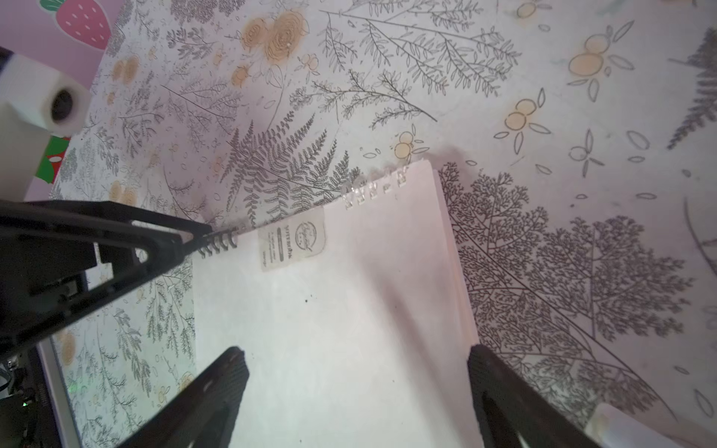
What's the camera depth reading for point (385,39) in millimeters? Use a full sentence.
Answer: Relative to the camera, point (385,39) sits at a depth of 175 mm.
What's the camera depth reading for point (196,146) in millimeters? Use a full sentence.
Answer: Relative to the camera, point (196,146) sits at a depth of 257 mm.
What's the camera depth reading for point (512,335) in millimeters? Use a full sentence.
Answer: Relative to the camera, point (512,335) sits at a depth of 123 mm.
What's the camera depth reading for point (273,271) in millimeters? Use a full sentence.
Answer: Relative to the camera, point (273,271) sits at a depth of 188 mm.
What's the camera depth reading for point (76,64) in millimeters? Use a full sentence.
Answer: Relative to the camera, point (76,64) sits at a depth of 421 mm.
